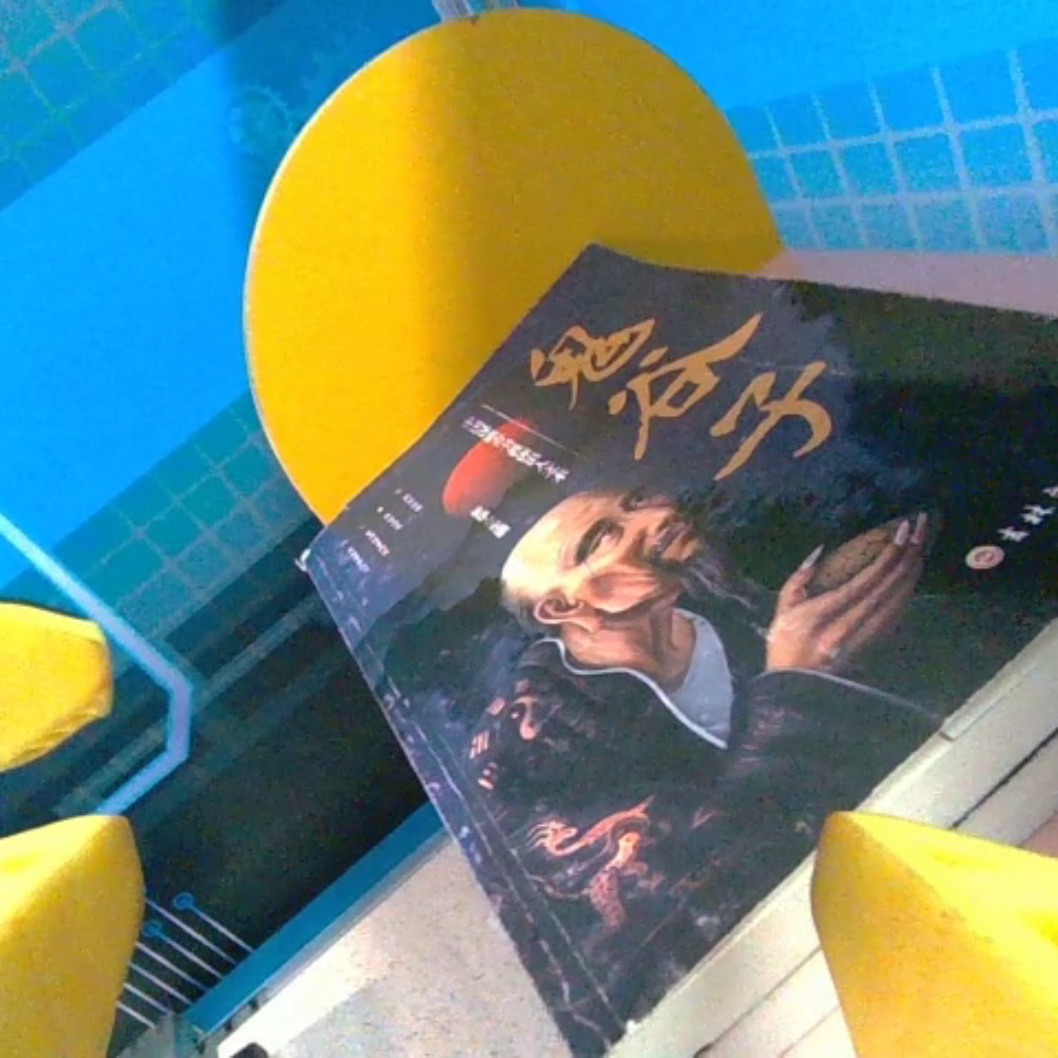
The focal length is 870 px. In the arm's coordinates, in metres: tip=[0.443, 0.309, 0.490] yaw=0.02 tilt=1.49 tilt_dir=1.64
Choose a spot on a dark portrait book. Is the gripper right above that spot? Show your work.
Dark portrait book: pixel (750, 556)
Spot straight below the gripper: (640, 1041)
Gap right in the picture ≈ 0.041 m
Gap up in the picture ≈ 0.077 m
Picture right, in the arm's axes = (cos(yaw), sin(yaw)) = (cos(0.02), sin(0.02)) = (1.000, 0.020)
Picture up, in the arm's axes = (-sin(yaw), cos(yaw)) = (-0.020, 1.000)
Move = gap right × picture right + gap up × picture up = 0.041 × (1.000, 0.020) + 0.077 × (-0.020, 1.000) = (0.039, 0.078) m
Goal = tip + move = (0.443, 0.309) + (0.039, 0.078) = (0.482, 0.387) m
Length of the move = √(0.039² + 0.078²) = 0.087 m
Lined up (within 0.02 m)? 0.087 ≥ 0.02, so no
